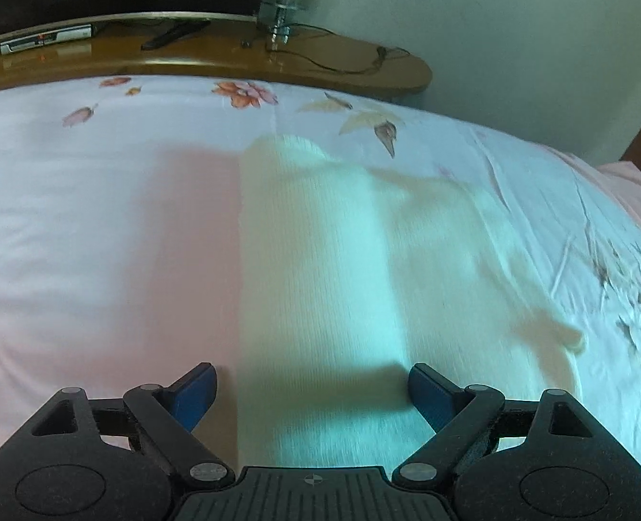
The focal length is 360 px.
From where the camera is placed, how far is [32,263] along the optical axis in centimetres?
15.4

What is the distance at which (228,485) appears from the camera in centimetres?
5.7

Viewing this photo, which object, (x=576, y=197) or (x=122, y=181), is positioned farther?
(x=576, y=197)

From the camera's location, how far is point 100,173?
0.695 feet

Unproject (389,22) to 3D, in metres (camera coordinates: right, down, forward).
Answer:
(0.206, -0.718, 0.889)

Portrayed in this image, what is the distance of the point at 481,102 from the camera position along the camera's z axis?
110.9 cm

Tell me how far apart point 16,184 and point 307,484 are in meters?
0.272

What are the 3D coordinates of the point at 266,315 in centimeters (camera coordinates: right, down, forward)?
(-2.3, 2.3, 14.9)

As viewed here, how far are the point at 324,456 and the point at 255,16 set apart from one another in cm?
81.4

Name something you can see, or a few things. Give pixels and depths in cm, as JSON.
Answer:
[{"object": "small white ribbed garment", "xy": [338, 278], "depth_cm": 16.4}, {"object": "pink floral bed sheet", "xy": [74, 249], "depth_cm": 16.8}, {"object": "curved wooden shelf", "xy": [217, 57], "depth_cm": 60.2}]

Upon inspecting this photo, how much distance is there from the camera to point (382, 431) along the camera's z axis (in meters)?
0.137

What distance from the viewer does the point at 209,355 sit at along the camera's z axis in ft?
0.508

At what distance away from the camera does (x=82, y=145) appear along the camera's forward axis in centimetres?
23.7

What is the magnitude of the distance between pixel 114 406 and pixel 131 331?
80mm

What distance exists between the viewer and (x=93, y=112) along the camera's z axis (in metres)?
0.268

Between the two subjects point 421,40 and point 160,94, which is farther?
point 421,40

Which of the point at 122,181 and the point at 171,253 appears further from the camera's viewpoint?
the point at 122,181

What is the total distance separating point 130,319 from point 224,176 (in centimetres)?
12.9
